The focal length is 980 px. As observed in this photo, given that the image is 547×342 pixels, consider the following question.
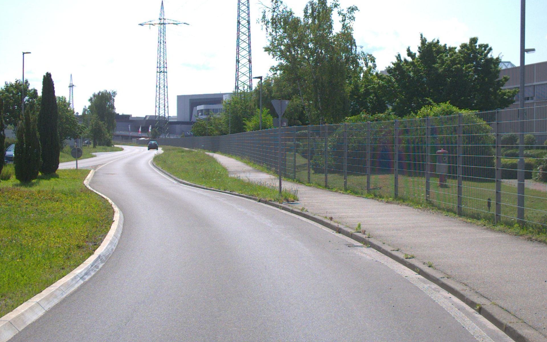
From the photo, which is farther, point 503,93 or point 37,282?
point 503,93

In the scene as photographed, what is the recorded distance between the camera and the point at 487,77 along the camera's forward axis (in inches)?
2604

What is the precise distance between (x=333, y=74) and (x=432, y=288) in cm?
3698

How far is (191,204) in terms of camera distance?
83.5ft

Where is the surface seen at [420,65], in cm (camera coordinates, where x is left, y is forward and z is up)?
(-974, 6493, 692)

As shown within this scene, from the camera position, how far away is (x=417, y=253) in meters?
14.1

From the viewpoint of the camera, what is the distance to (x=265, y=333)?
332 inches

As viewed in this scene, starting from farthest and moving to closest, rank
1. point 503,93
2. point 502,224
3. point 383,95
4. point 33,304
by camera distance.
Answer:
point 383,95 → point 503,93 → point 502,224 → point 33,304

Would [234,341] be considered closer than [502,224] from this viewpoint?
Yes

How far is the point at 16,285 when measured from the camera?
33.4 ft

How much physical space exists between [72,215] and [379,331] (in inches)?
483

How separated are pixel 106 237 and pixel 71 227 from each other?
1075 mm

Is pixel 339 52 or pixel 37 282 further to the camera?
pixel 339 52

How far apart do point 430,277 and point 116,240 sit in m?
5.43

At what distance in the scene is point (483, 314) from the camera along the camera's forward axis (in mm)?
9305

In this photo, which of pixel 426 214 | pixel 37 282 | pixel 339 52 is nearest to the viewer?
pixel 37 282

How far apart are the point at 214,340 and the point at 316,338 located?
84cm

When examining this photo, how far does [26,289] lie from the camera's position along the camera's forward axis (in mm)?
10054

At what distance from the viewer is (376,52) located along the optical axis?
158 feet

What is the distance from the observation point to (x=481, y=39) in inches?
2609

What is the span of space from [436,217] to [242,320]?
468 inches

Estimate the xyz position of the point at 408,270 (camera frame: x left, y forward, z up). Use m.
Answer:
(-1.78, 12.87, -1.29)

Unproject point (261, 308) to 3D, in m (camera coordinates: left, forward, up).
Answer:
(0.12, 9.71, -1.36)
